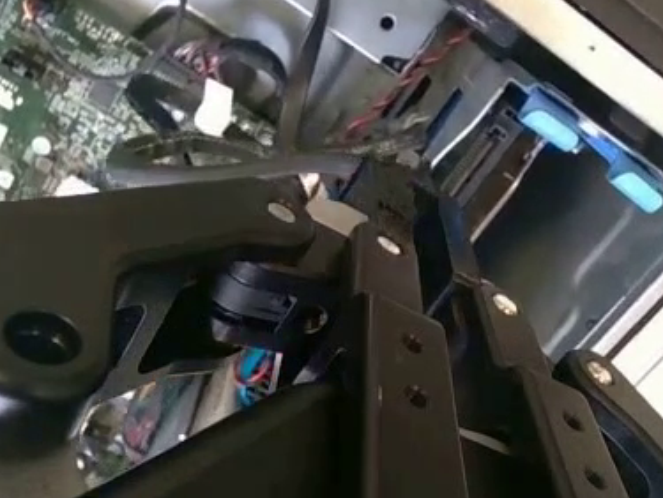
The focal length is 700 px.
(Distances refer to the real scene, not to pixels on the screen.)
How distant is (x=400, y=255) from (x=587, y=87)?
0.311 ft

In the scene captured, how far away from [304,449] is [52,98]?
0.937ft

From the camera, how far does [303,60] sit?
0.729 ft

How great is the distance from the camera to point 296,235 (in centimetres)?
11.1

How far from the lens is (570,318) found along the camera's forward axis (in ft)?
0.740

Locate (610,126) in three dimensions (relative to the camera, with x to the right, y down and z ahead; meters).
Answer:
(0.074, -0.033, 0.180)

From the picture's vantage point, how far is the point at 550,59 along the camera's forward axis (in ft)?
0.617

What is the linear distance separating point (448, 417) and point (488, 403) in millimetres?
24

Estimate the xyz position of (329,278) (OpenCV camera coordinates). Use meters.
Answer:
(0.000, 0.005, 0.113)

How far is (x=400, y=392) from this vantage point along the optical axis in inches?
3.21

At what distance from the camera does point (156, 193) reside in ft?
0.327

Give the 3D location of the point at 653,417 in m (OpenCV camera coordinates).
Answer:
(0.052, 0.027, 0.109)

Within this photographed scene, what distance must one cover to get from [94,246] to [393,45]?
0.167 meters

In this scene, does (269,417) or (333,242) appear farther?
(333,242)

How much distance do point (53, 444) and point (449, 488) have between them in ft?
0.131

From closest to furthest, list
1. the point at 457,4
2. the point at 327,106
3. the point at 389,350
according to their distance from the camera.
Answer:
the point at 389,350
the point at 457,4
the point at 327,106

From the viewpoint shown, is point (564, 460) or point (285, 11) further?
point (285, 11)

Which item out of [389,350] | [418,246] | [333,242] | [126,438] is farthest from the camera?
[126,438]

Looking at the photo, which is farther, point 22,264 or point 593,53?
point 593,53

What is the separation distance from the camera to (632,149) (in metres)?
0.185

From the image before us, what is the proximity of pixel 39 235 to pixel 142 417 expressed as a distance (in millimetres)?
234

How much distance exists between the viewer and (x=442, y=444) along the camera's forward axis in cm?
7.7

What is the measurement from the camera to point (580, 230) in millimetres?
246
